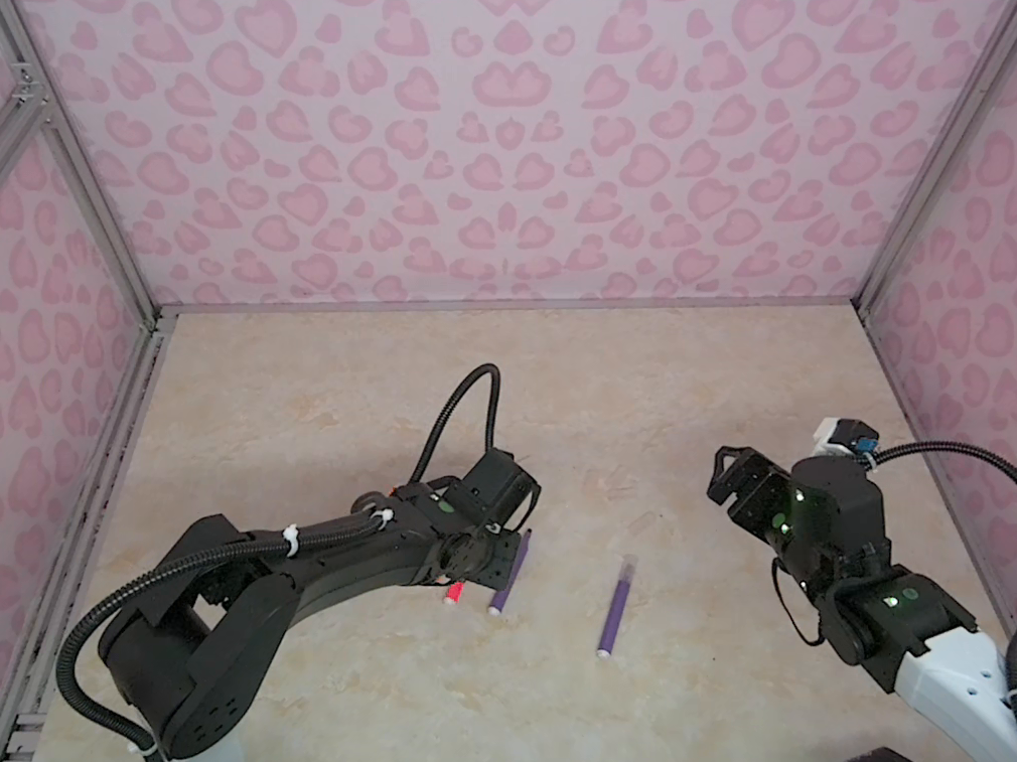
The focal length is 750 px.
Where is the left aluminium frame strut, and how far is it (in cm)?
(25, 102), 91.5 cm
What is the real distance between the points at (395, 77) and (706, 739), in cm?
87.1
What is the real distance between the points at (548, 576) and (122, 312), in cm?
79.3
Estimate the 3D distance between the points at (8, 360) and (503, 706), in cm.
72.3
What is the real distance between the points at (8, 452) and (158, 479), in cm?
18.5
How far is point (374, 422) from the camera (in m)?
1.09
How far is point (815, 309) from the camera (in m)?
1.24
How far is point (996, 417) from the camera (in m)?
0.99
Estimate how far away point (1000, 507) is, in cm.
98.3
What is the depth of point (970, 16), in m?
0.91
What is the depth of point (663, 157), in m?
1.07
